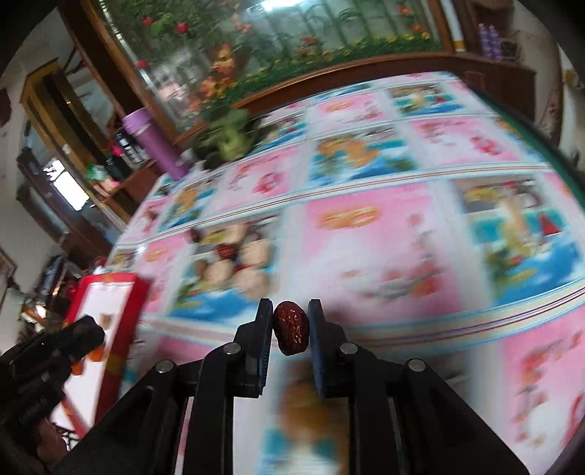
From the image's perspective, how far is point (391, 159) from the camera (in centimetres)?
21.7

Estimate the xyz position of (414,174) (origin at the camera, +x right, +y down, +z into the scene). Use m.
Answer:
(0.123, -0.072, 0.190)

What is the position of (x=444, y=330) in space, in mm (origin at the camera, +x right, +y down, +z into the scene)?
(92, 50, 105)

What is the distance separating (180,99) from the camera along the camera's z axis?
3.544 ft

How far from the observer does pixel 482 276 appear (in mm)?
109

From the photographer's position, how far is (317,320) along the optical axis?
0.325 feet

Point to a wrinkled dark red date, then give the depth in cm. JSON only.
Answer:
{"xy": [291, 331], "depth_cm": 10.8}

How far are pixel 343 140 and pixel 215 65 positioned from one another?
3.782 ft

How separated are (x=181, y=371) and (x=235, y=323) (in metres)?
0.106

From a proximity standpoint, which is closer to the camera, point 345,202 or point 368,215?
point 368,215

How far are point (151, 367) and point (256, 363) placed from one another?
18.4 centimetres

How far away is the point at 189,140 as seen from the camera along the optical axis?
4.038 feet

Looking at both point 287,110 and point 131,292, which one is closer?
point 131,292

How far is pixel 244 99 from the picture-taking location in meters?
1.038

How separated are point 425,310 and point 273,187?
216 mm

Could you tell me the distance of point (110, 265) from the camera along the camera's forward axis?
0.362m

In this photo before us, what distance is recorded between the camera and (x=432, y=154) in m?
0.197

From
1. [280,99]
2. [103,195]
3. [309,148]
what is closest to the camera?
[309,148]
